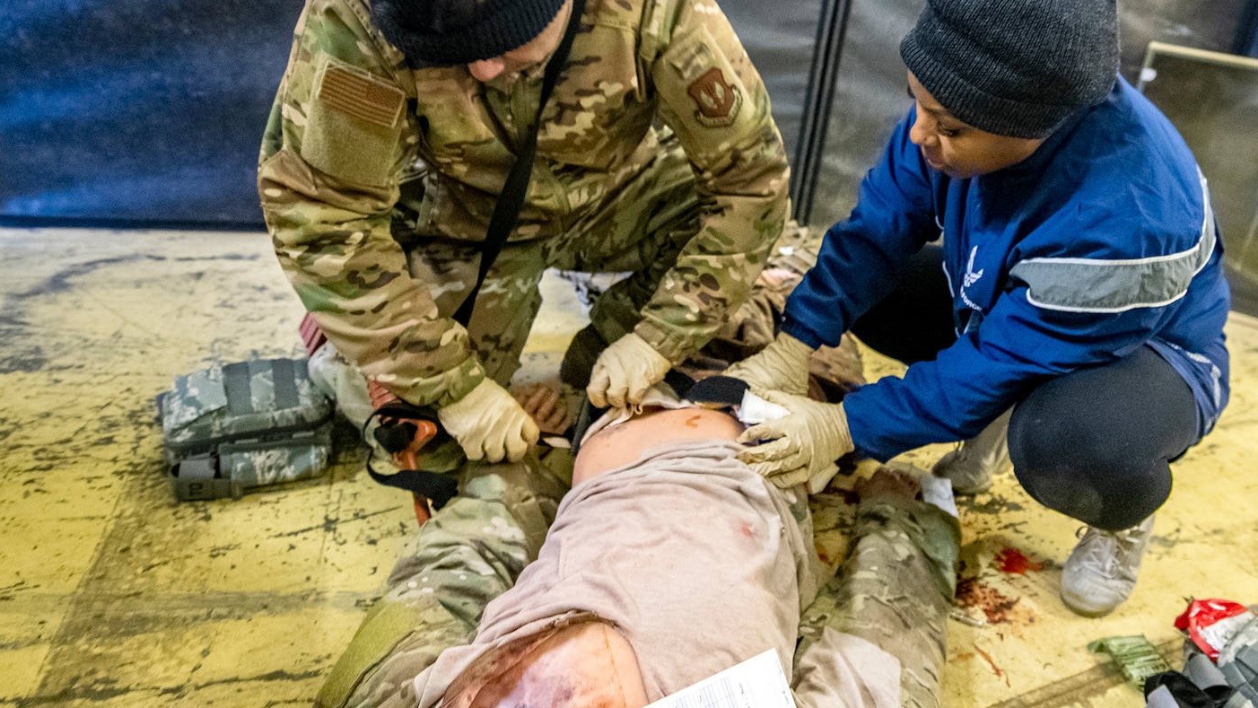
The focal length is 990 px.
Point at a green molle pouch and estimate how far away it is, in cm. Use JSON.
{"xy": [244, 428], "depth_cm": 118.9}
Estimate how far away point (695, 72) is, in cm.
113.1
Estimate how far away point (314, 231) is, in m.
1.045
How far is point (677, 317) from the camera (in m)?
1.226
